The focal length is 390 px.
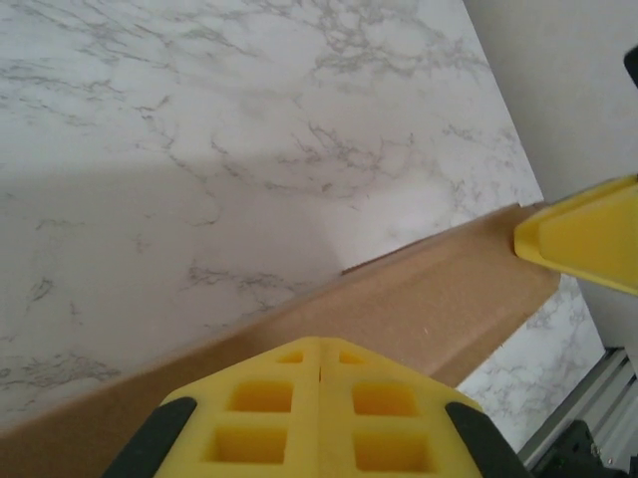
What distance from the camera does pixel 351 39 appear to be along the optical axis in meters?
0.438

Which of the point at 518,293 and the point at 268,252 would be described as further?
the point at 268,252

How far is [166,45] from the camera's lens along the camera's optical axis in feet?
0.991

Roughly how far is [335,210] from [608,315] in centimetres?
54.5

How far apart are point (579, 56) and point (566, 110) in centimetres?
7.8

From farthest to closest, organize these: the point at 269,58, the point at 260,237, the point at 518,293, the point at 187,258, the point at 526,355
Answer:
the point at 526,355, the point at 269,58, the point at 260,237, the point at 187,258, the point at 518,293

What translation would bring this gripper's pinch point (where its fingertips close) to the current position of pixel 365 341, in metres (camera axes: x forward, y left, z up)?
(0.032, -0.015, -0.004)

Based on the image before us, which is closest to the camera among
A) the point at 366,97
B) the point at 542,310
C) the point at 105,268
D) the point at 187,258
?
the point at 105,268

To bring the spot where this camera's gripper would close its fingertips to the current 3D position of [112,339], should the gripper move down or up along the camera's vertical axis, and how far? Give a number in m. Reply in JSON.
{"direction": "down", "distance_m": 0.030}

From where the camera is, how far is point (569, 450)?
0.432m

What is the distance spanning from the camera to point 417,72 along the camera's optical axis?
0.496m

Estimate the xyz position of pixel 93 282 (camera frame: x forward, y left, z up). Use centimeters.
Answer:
(22.9, 13.3, -2.7)

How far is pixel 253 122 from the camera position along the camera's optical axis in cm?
32.8

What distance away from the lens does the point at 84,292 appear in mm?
225

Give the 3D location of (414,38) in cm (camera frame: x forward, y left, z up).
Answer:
(51.8, -12.9, 26.6)

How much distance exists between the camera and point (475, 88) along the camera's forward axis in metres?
0.577

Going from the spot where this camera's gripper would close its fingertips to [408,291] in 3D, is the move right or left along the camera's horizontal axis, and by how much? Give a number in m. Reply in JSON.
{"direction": "right", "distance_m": 0.033}

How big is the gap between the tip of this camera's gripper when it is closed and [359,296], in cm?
4.2

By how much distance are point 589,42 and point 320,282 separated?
582mm

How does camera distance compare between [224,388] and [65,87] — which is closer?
[224,388]

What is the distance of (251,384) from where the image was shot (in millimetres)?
71

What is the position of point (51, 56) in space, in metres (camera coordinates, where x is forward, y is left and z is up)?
(0.252, 0.174, 0.118)

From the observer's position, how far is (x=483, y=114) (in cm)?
56.8

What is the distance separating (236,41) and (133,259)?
21.6 centimetres

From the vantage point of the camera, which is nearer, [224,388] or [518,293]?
[224,388]

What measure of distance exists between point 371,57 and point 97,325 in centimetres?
39.2

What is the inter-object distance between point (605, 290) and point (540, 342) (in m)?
0.231
